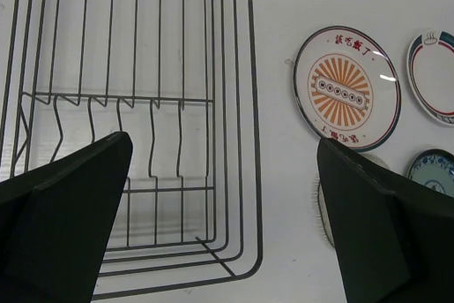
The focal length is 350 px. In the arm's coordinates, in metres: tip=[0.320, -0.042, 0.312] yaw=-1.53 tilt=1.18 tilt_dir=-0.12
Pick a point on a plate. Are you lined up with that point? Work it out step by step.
Plate: pixel (346, 87)
Spot straight below the gripper: (145, 178)
Offset right in the picture: about 0.301 m
Offset up in the picture: about 0.150 m
Picture right, in the arm's axes = (cos(yaw), sin(yaw)) = (cos(-1.53), sin(-1.53)) = (0.041, -0.999)
Picture up, in the arm's axes = (-sin(yaw), cos(yaw)) = (0.999, 0.041)
Move = offset right * picture right + offset up * picture up = 0.301 * (0.041, -0.999) + 0.150 * (0.999, 0.041) = (0.162, -0.295) m
New position = tip + move = (0.320, -0.042) + (0.162, -0.295) = (0.482, -0.337) m
Length of the move = sqrt(0.162^2 + (-0.295)^2) = 0.337 m
Lined up (within 0.02 m)? 0.337 >= 0.02, so no
